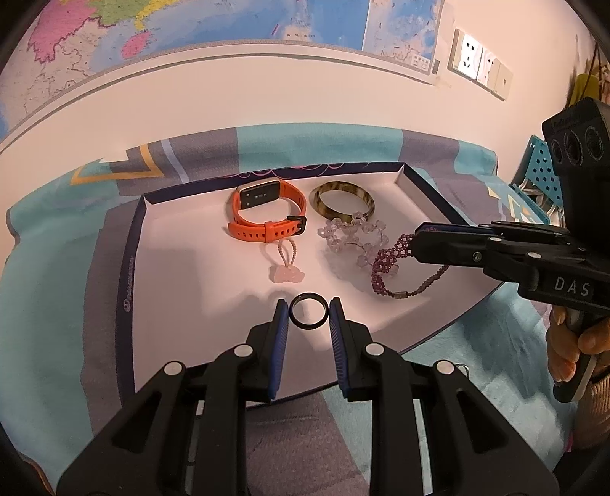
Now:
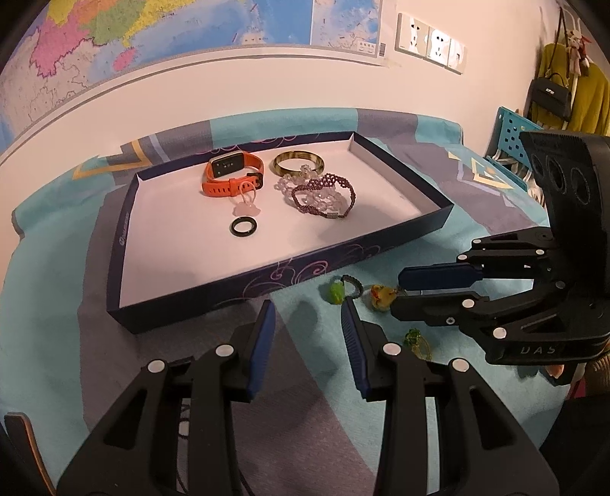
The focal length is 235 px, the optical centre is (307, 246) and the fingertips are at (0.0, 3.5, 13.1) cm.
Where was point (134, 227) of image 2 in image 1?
[141, 274]
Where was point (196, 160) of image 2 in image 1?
[220, 184]
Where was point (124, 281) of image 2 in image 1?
[135, 355]
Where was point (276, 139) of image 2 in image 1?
[320, 165]
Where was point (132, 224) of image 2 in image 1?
[137, 276]
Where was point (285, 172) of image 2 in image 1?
[331, 214]
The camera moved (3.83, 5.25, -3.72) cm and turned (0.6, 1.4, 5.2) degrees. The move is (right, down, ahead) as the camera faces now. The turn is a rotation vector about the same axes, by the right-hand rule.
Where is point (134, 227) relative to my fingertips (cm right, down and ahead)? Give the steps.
In image 1: (141, 274)
Lens distortion: too large to triangulate
Depth ≈ 17.9 cm
Right of the camera ≈ -16.5 cm
Down from the camera ≈ -1.7 cm
Offset = (right, down, depth) − fingertips = (-16.5, -1.7, 17.9) − (0.0, 3.5, 13.1) = (-16.5, -5.2, 4.8) cm
Is that point where the fingertips would close? no
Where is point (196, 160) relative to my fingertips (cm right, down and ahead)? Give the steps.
In image 1: (220, 184)
Lens distortion: too large to triangulate
Depth ≈ 23.8 cm
Right of the camera ≈ -12.9 cm
Down from the camera ≈ -10.0 cm
Offset = (right, down, depth) − fingertips = (-12.9, -10.0, 23.8) − (0.0, 3.5, 13.1) = (-12.9, -13.5, 10.7) cm
Is that point where the fingertips would close? no
